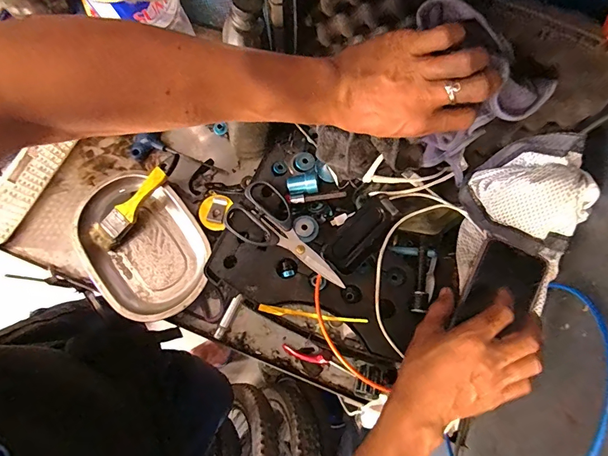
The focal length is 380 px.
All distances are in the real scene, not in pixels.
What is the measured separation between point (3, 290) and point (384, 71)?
5.104ft

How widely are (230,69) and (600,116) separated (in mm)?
355

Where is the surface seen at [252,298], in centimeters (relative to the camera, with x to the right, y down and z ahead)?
(-6.6, 9.0, 49.0)

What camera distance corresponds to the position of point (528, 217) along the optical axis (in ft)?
1.372

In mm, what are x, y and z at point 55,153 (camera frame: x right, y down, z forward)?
(-361, -108, 559)

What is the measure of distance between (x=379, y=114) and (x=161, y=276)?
1.254 feet

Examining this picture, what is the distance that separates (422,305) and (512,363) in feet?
0.388

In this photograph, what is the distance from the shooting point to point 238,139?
20.68 inches

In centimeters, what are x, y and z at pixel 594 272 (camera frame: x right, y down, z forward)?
(29.6, 4.5, 38.7)

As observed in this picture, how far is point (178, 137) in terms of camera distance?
0.595 meters

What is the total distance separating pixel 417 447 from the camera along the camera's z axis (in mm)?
359

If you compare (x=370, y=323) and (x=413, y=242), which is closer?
(x=370, y=323)

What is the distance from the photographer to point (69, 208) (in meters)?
0.578

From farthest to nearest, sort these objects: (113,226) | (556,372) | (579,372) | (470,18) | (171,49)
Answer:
(113,226) > (556,372) > (579,372) > (470,18) > (171,49)

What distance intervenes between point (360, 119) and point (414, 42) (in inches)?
2.91

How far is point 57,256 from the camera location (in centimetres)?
56.0

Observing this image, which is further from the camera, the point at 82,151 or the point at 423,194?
the point at 82,151

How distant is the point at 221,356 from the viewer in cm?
128.0

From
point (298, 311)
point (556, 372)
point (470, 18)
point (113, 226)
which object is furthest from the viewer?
point (113, 226)

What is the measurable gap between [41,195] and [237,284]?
0.338m

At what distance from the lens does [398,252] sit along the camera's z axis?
0.520 m

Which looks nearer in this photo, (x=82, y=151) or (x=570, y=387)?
(x=570, y=387)

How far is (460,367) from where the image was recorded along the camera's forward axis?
0.358m
